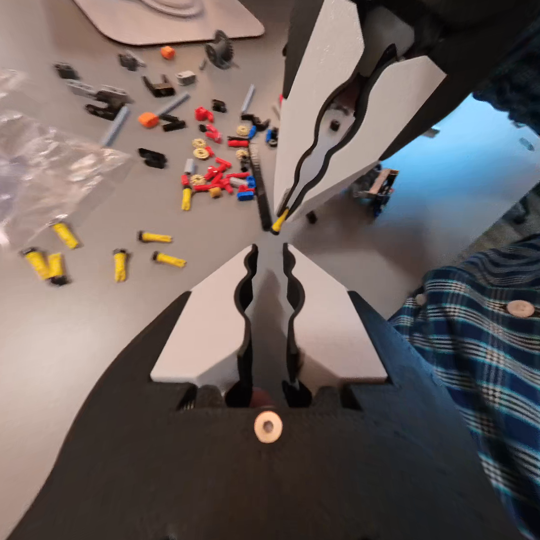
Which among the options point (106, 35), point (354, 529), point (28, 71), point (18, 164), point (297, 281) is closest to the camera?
point (354, 529)

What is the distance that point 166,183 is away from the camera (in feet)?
0.647

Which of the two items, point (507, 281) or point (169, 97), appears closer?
point (507, 281)

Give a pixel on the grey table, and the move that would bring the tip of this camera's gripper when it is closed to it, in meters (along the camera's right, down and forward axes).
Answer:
[73, 321], offset (-0.123, 0.048, -0.011)

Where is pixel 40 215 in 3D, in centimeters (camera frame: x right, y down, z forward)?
(-15.9, -3.8, 15.7)

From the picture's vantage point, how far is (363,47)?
101 mm

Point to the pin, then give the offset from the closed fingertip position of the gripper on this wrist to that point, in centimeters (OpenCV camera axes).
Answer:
(279,224), offset (0.7, -1.7, 0.7)

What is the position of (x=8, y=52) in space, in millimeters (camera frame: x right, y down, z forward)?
(-238, -199, 207)

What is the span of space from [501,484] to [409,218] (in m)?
0.229

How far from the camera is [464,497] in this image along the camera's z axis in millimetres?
43

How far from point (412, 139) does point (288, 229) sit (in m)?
0.116

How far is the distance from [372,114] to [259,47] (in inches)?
12.98

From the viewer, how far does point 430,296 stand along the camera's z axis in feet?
0.565

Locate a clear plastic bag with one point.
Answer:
[44,163]

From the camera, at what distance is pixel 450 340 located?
0.484 feet

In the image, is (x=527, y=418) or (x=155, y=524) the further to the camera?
(x=527, y=418)

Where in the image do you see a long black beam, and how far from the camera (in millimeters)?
(261,193), 212 millimeters

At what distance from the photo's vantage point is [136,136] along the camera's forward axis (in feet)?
0.683

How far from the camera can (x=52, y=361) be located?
13.1cm

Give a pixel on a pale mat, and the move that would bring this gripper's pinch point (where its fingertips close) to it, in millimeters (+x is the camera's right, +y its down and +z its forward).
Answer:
(175, 26), offset (-119, -290, 132)

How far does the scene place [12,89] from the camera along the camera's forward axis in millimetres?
193

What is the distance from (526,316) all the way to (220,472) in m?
0.188
